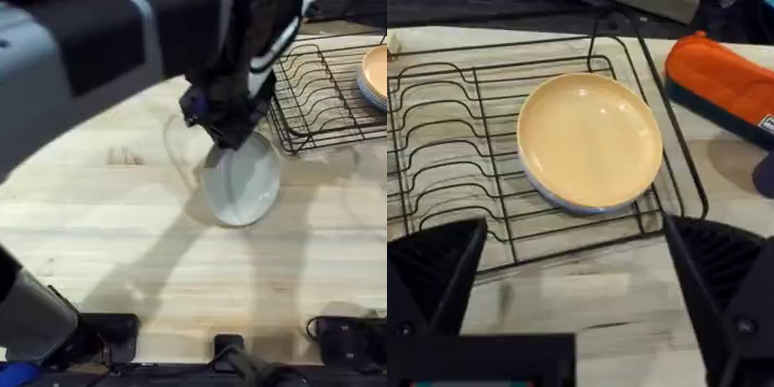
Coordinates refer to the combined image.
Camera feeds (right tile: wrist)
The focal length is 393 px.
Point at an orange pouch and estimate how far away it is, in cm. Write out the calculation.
Pixel: (742, 86)
Endpoints: (724, 128), (756, 63)
Apparent size = sqrt((756 - 724)^2 + (128 - 63)^2) = 72 px
True size ≈ 10.3 cm
Distance from the camera = focal length * true size / apparent size = 393 * 10.3 / 72 = 56.2 cm
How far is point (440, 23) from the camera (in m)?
0.510
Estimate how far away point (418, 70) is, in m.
0.528
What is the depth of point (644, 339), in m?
0.451
